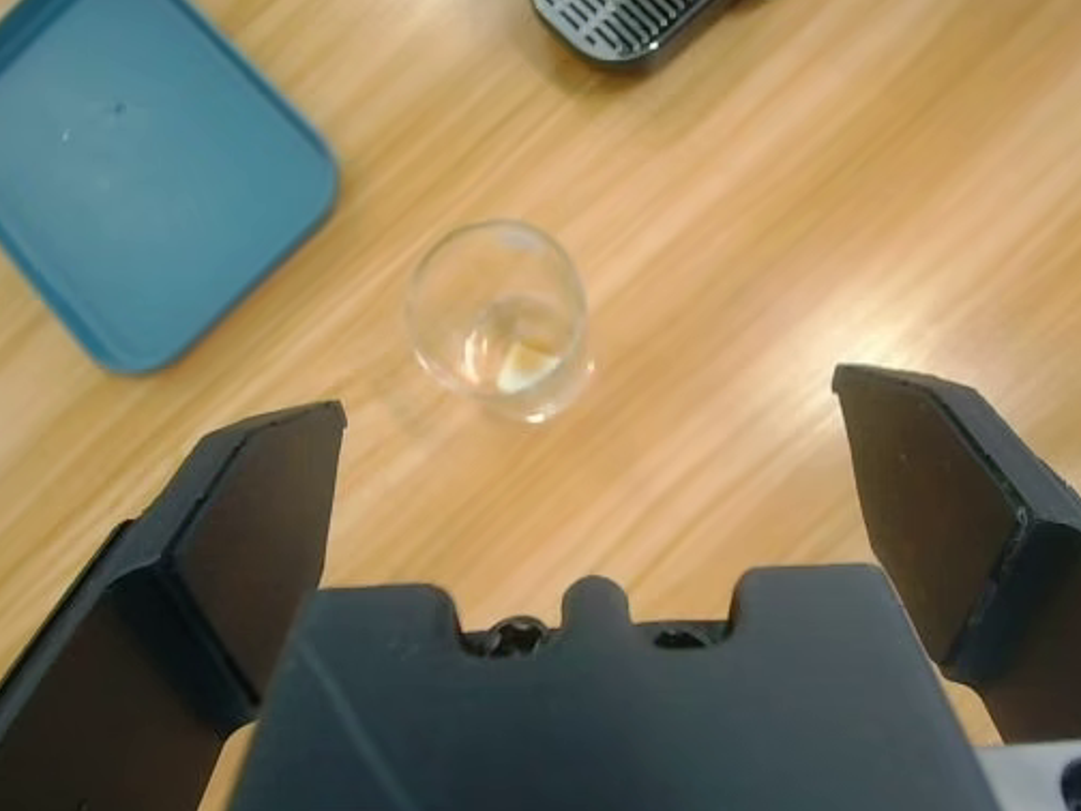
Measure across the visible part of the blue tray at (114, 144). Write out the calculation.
Actual size: about 16.9 cm
Opposite edges: (15, 261), (234, 50)
Apparent size = sqrt((234 - 15)^2 + (261 - 50)^2) = 304 px
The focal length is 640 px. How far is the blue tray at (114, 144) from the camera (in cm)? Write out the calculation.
Distance from the camera = focal length * actual size / apparent size = 640 * 16.9 / 304 = 35.6 cm
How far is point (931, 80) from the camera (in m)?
0.326
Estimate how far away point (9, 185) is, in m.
0.353
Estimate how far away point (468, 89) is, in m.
0.343
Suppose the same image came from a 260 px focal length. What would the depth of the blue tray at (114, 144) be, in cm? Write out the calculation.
Distance from the camera = focal length * actual size / apparent size = 260 * 16.9 / 304 = 14.5 cm
